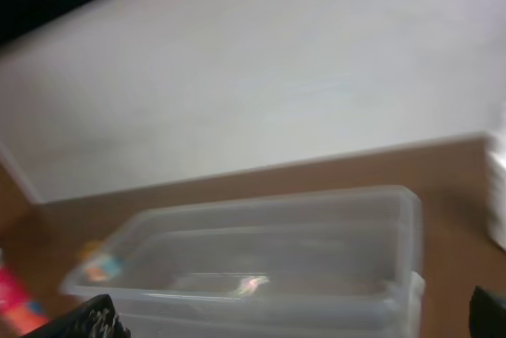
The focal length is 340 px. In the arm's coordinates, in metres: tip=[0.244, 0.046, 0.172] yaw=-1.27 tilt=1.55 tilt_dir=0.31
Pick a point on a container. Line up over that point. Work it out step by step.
Container: pixel (267, 284)
Where the gripper would land: below the picture
Gap right in the picture ~ -0.070 m
Gap up in the picture ~ 0.227 m
Picture right, in the arm's axes = (cos(yaw), sin(yaw)) = (cos(-1.27), sin(-1.27)) = (0.296, -0.955)
Picture up, in the arm's axes = (-sin(yaw), cos(yaw)) = (0.955, 0.296)
Move = gap right * picture right + gap up * picture up = -0.070 * (0.296, -0.955) + 0.227 * (0.955, 0.296) = (0.196, 0.134) m
Goal = tip + move = (0.244, 0.046) + (0.196, 0.134) = (0.440, 0.180) m
Distance to move = sqrt(0.196**2 + 0.134**2) = 0.237 m
Lined up before the move (within 0.02 m)? 0.237 >= 0.02, so no
